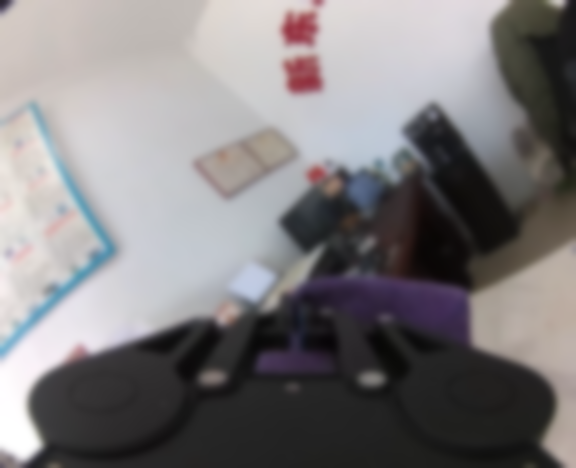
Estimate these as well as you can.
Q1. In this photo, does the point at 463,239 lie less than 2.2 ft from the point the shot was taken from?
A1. No

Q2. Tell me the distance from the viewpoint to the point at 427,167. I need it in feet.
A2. That's 5.1 ft.

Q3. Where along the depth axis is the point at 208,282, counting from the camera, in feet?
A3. About 4.0 ft.

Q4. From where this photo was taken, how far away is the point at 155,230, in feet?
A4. About 3.9 ft.

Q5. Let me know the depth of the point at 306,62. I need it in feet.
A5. Roughly 5.4 ft.

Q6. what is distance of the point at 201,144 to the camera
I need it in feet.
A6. Maybe 5.3 ft.

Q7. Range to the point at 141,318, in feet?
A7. It's 2.7 ft away.

